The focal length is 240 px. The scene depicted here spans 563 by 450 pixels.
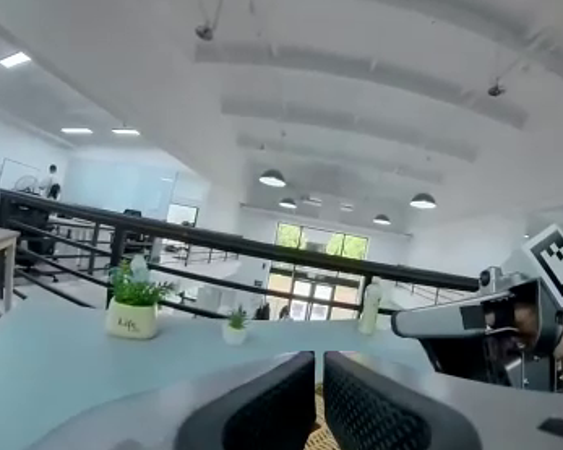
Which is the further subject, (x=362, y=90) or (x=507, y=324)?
(x=362, y=90)

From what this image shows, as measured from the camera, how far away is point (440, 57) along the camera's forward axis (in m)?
2.381

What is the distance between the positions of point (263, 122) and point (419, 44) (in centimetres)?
325.9

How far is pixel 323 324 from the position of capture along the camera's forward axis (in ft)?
2.867

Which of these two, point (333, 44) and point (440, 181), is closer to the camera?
point (333, 44)

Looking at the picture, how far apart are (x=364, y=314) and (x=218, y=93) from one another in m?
4.777

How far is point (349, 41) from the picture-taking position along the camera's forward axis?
2.684 meters

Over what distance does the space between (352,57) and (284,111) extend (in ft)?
6.045

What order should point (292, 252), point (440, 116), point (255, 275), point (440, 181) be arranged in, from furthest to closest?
point (255, 275)
point (440, 181)
point (440, 116)
point (292, 252)

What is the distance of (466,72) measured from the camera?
2385 mm

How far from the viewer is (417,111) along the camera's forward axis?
11.453 feet

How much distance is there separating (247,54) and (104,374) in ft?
13.364

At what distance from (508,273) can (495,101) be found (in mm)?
4143

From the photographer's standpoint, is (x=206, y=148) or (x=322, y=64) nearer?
(x=322, y=64)

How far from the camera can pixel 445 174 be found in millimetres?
4880

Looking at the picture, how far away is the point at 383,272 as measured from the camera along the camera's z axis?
1.092m

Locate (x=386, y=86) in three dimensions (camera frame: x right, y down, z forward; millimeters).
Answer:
(1549, -2121, 3235)

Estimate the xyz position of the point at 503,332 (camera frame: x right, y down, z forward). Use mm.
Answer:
(187, 92, 148)

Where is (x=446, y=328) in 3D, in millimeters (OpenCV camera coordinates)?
(122, 78, 149)

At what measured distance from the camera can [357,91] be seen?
353.4cm

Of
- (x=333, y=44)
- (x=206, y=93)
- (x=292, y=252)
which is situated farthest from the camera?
(x=206, y=93)

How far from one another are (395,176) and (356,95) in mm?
2589

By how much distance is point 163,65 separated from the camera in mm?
2964
